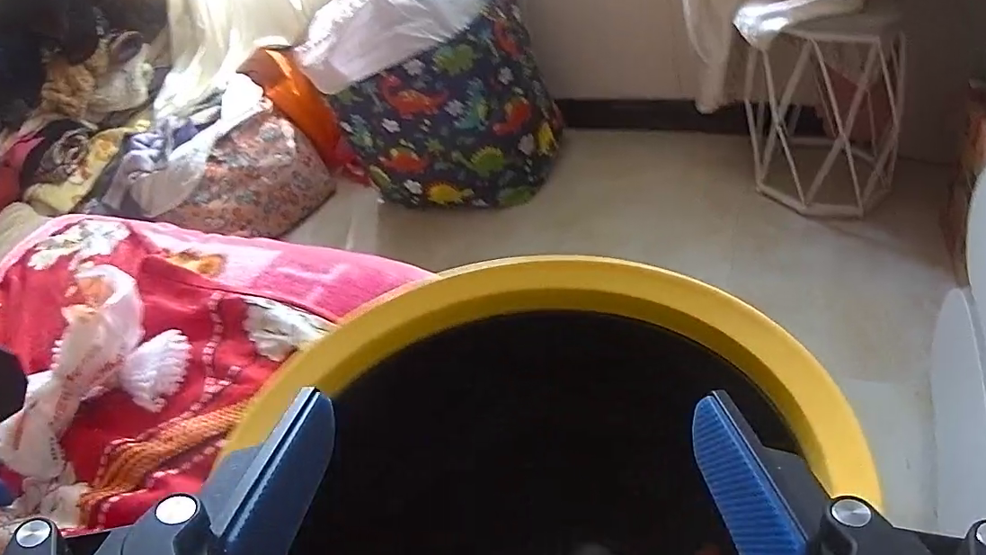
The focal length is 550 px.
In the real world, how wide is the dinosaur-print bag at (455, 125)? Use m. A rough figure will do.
Just about 0.50 meters.
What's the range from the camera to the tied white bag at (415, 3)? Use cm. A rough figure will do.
Estimated at 103 centimeters.
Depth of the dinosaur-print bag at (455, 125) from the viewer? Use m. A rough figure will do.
1.18 meters from the camera.
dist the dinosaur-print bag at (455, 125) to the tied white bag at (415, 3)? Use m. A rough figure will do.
I get 0.28 meters.
